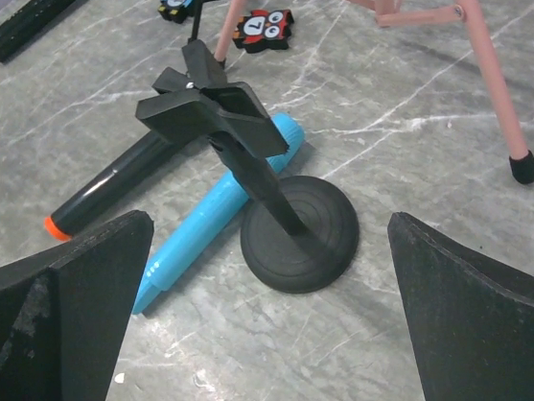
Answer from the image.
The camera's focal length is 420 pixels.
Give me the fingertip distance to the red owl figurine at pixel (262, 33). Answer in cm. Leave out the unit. 39
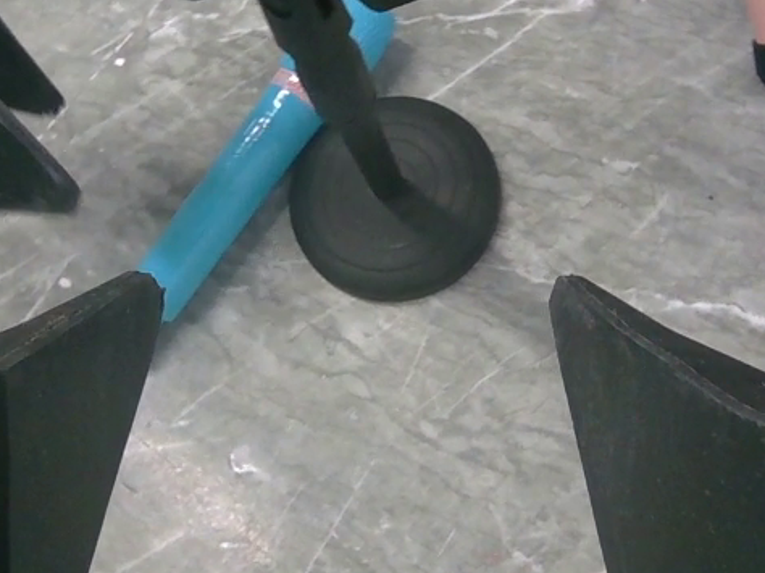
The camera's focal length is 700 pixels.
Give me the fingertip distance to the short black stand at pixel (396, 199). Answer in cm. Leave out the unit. 20
